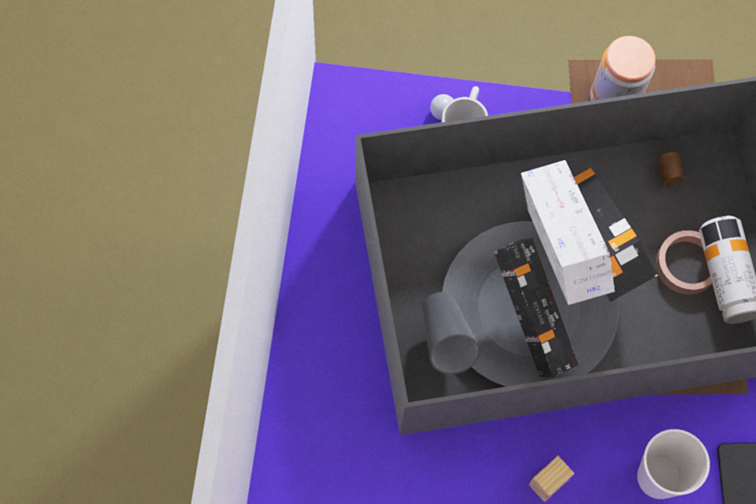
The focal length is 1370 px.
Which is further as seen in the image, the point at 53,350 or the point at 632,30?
the point at 632,30

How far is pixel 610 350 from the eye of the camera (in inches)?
79.04

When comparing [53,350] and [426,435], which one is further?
[53,350]

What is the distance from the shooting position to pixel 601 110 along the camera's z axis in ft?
6.514

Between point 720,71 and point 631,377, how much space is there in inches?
56.69

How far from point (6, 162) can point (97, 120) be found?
0.713 feet

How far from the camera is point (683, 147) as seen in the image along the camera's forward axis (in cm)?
212.2

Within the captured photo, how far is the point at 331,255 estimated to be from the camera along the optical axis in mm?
2053

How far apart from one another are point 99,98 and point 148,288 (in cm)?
46.6

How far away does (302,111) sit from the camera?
80.76 inches

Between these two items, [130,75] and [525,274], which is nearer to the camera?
[525,274]

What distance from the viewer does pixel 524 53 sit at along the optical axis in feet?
10.210

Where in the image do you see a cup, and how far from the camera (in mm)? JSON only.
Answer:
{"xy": [448, 335], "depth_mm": 1877}

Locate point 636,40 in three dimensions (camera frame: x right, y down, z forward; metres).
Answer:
(0.385, -0.315, 2.032)

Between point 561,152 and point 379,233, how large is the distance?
31.1cm

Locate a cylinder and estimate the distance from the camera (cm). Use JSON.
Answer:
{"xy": [671, 168], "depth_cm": 207.4}

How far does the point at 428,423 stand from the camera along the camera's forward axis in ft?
6.290

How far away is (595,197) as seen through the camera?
77.42 inches

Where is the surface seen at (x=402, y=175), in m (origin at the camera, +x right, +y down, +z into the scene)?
(0.038, -0.117, 2.087)
